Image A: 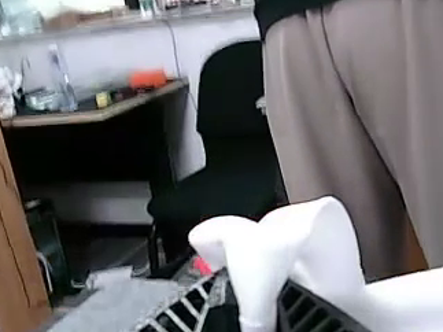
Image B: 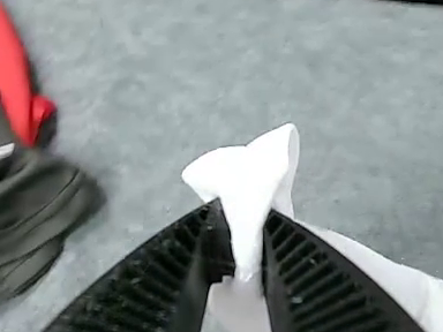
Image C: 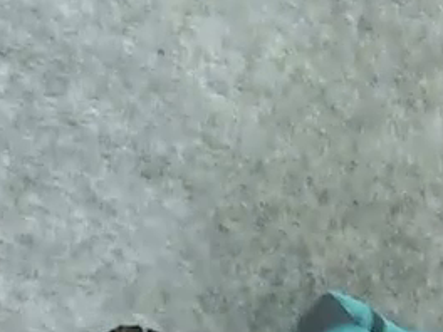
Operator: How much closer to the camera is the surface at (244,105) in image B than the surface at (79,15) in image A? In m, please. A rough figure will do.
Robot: 2.4
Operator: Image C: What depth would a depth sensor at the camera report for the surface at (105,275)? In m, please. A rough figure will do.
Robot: 0.2
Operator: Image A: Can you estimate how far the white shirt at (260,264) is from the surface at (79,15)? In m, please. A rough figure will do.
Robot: 2.9
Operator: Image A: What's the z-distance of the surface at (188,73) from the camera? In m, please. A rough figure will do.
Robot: 2.7
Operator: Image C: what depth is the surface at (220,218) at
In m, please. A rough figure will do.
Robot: 0.2
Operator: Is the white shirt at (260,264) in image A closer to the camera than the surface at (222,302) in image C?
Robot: Yes
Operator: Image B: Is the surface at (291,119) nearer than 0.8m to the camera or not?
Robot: Yes
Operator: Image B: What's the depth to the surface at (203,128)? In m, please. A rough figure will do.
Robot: 0.4
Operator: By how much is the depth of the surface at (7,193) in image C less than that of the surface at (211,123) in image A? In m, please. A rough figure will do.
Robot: 2.4
